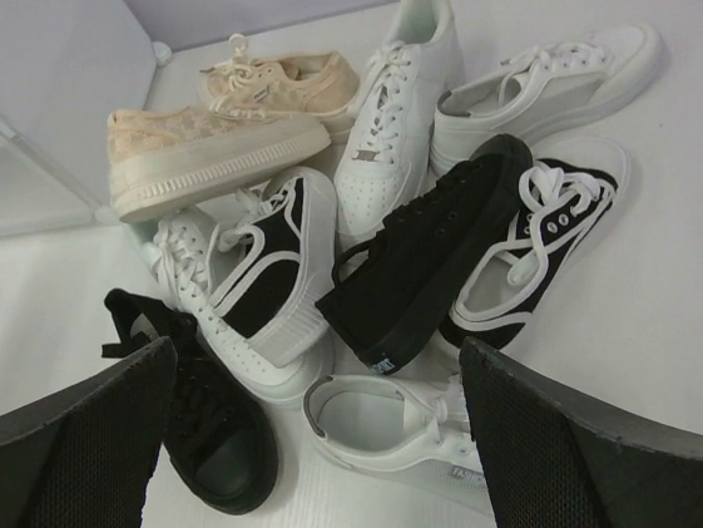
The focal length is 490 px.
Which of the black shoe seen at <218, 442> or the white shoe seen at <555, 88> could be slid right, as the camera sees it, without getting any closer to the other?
the white shoe
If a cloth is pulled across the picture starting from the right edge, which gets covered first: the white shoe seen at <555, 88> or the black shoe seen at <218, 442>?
the white shoe
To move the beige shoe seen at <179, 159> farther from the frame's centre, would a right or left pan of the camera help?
right
